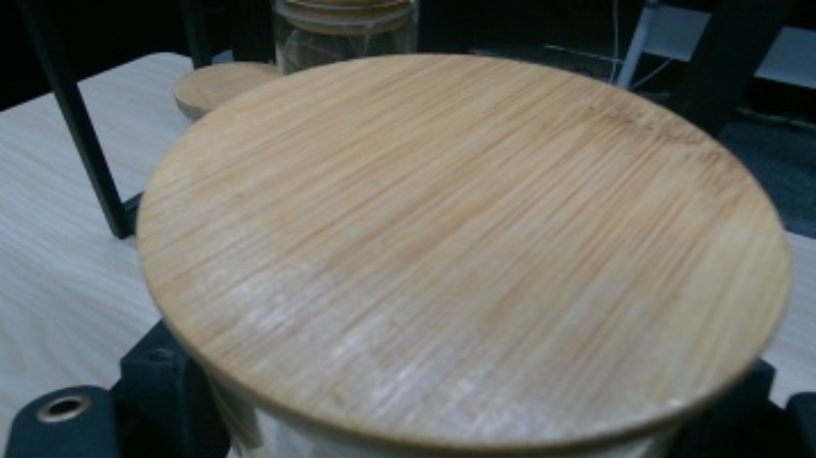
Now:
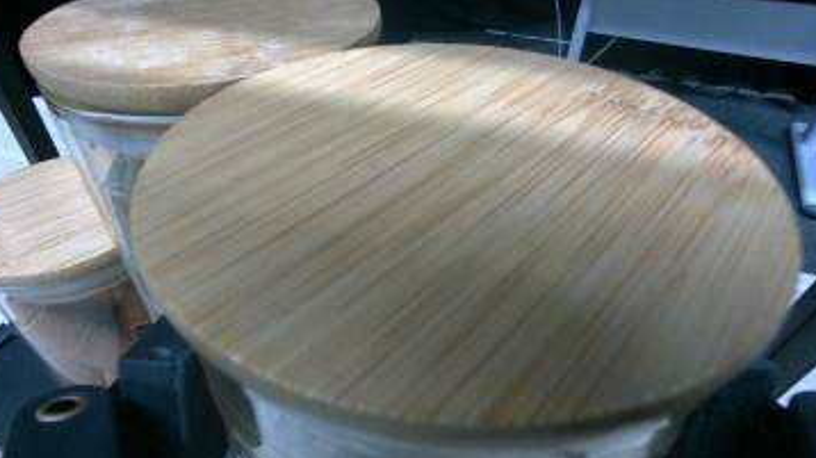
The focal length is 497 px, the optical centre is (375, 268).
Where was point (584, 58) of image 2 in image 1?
[636, 78]
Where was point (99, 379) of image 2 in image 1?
hidden
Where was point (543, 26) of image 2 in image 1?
[601, 44]
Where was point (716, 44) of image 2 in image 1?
[770, 72]
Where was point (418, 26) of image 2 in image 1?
[479, 37]
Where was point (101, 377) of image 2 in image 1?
hidden
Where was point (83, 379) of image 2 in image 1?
hidden
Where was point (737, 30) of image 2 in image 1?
[792, 60]
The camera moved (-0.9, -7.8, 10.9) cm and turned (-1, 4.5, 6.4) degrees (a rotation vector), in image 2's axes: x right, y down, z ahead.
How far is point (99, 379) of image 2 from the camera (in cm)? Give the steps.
In image 1: hidden, so can't triangulate
Depth by eye ≈ 18.7 cm
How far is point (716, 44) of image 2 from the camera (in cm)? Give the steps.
In image 1: (770, 72)
Lens distortion: small
With the camera's turn undone = (770, 72) rotated by (1, -4.5, -6.4) degrees = (690, 34)
Shift in x = 690 - 716 = -26 px
Pixels from centre = 690 - 375 = 315 px
Depth = (focal length * move right - pixels from centre * move ahead) / shift = (497 * (-0.9) - 315 * 10.9) / (-26) = (-447.3 - 3433.5) / (-26) = -3880.8 / (-26) = 149.3 cm
